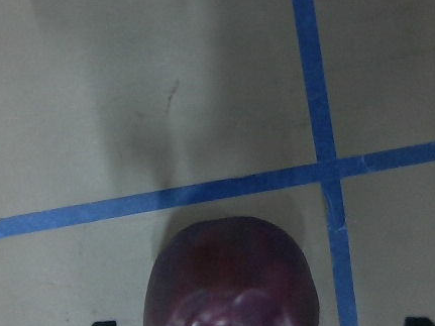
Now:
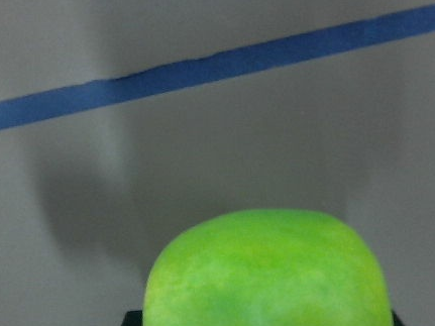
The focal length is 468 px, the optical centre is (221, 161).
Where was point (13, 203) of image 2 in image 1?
out of view
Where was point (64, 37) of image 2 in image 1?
out of view
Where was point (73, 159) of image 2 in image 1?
out of view
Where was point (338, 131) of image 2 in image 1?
out of view
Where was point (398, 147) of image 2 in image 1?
out of view
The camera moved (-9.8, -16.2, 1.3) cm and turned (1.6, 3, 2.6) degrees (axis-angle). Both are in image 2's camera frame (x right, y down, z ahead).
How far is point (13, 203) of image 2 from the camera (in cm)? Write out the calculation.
In image 1: out of view, so can't triangulate
Depth: about 17.6 cm
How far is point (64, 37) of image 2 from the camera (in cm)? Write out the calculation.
In image 1: out of view, so can't triangulate
Depth: about 16.7 cm
